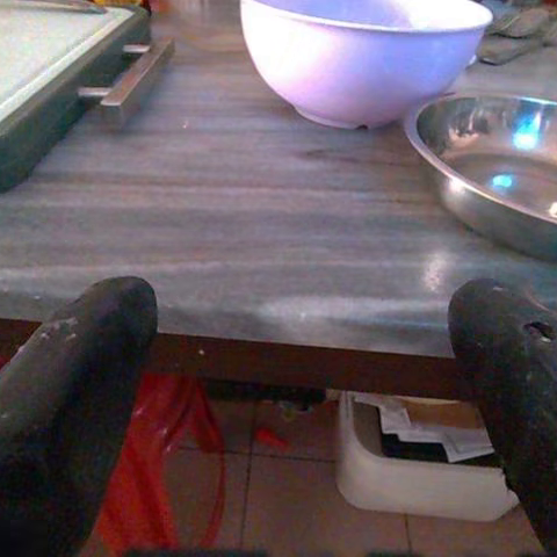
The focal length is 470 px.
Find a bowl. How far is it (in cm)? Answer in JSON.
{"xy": [363, 52], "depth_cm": 22.1}
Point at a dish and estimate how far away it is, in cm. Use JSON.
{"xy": [537, 174], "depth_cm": 23.9}
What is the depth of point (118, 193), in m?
0.21
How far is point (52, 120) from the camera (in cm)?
23.1
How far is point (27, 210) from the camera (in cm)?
19.6
